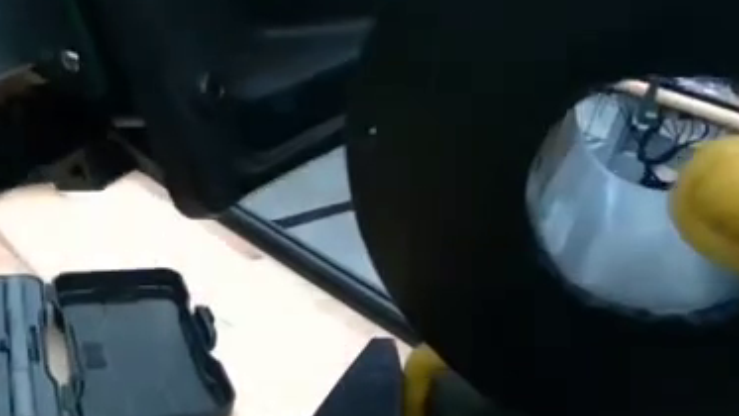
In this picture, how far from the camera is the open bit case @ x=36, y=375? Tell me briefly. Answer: About 35.1 centimetres from the camera.
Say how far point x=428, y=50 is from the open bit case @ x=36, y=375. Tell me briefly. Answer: ~36.5 centimetres
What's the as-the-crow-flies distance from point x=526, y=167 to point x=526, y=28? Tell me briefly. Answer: Best guess: 1.4 centimetres.
